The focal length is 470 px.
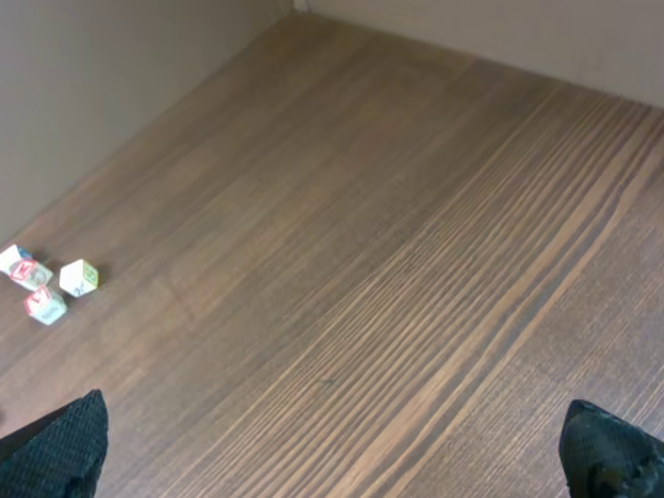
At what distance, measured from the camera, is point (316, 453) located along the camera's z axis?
392mm

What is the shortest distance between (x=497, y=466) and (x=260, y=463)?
0.19 metres

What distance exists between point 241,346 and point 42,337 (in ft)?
0.90

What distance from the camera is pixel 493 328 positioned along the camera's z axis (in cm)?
40.8

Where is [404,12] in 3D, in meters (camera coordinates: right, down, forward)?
(0.104, -0.338, 0.670)

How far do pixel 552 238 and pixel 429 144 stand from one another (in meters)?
0.19

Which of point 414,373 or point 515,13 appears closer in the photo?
point 414,373

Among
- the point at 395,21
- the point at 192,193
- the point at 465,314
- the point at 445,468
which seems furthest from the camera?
the point at 395,21

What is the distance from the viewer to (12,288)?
0.63 meters

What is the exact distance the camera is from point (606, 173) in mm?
463

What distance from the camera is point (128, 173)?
0.70 meters

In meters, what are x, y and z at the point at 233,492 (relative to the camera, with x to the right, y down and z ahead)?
(-0.083, 0.205, 0.394)

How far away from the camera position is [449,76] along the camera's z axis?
61.4 centimetres

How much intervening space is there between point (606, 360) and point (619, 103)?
0.980 feet

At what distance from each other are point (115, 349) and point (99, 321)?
0.05m

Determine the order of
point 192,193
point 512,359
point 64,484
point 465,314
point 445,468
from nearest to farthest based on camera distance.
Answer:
point 64,484 < point 445,468 < point 512,359 < point 465,314 < point 192,193

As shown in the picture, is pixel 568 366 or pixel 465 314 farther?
pixel 465 314

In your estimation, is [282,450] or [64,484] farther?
[282,450]

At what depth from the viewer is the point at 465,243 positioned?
464 millimetres

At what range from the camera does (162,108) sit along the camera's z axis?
76.1cm

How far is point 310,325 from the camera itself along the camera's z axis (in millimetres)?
463

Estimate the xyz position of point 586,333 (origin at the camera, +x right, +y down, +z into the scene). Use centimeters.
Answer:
(20.8, 6.9, 38.3)

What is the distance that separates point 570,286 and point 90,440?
40.9cm
